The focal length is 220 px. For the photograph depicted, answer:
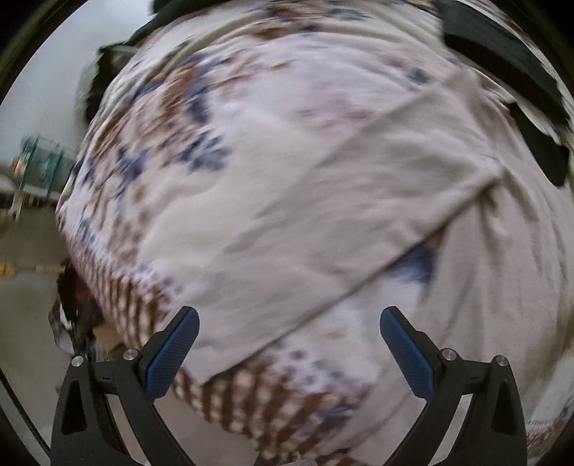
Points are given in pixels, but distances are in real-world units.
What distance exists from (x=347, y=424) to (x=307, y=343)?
0.335ft

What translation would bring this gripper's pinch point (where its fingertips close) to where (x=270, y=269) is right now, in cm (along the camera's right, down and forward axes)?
(-1.5, -1.3, 5.8)

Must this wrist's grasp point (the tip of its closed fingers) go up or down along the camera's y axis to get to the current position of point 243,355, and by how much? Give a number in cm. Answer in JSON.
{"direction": "down", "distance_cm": 7.1}

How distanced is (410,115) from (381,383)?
25.4 cm

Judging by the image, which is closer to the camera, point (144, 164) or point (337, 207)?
point (337, 207)

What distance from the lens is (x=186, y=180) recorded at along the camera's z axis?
225 mm

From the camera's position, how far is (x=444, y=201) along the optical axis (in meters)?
0.150

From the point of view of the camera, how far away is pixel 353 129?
182 millimetres

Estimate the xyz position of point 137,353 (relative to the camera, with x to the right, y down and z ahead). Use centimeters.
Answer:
(-5.9, 4.3, 6.3)

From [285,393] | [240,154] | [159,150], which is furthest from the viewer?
[159,150]

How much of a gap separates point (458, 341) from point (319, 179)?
19.5 centimetres

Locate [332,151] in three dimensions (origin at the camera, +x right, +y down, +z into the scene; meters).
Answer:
(0.040, -0.083, 0.185)

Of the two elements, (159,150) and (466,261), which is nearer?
(466,261)

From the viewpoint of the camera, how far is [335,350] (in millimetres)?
172

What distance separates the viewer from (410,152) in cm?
16.4

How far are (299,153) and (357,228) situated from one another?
88 mm

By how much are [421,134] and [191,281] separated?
270 mm

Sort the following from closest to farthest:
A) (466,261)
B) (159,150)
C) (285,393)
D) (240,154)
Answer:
(466,261), (285,393), (240,154), (159,150)

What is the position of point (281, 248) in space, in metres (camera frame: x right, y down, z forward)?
(-0.005, 0.004, 0.188)

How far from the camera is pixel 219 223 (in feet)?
0.677

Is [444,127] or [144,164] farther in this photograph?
[144,164]

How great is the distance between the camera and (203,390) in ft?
0.646

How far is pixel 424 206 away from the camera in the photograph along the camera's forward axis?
0.511 ft

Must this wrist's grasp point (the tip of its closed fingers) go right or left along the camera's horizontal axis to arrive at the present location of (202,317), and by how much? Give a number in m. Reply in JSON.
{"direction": "left", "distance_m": 0.085}

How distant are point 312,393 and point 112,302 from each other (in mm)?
309

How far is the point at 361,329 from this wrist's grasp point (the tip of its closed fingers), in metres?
0.081

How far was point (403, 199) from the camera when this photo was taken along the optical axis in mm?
163
